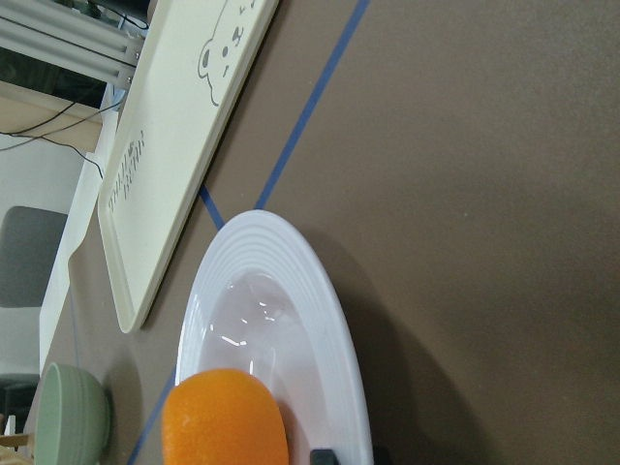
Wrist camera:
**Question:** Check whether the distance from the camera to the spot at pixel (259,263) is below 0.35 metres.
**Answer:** yes

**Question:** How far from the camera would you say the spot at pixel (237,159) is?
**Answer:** 34.0 centimetres from the camera.

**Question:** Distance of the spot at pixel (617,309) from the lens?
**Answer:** 13.5 centimetres or so.

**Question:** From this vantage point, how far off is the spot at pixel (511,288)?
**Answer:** 16.1 centimetres from the camera.

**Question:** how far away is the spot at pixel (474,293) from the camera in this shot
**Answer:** It's roughly 17.2 centimetres from the lens.

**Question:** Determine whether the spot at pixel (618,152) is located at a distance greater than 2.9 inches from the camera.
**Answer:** yes

